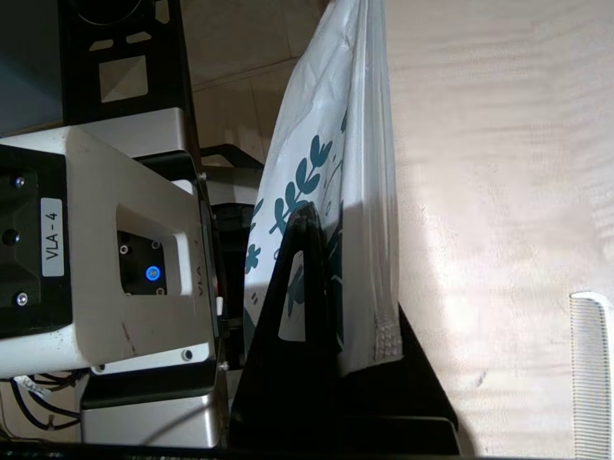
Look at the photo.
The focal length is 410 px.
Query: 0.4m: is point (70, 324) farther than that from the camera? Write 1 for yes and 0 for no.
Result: 0
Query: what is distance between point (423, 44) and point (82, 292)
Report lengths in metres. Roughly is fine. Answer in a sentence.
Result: Point (423, 44) and point (82, 292) sit about 0.28m from each other.
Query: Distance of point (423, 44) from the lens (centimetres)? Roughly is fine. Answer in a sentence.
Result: From the lens, point (423, 44) is about 30cm away.
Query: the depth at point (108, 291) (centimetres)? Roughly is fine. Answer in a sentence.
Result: Point (108, 291) lies at roughly 24cm from the camera.
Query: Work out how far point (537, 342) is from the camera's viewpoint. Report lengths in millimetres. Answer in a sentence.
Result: The range from the camera to point (537, 342) is 263mm.
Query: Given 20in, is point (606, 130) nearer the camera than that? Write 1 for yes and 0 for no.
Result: 1
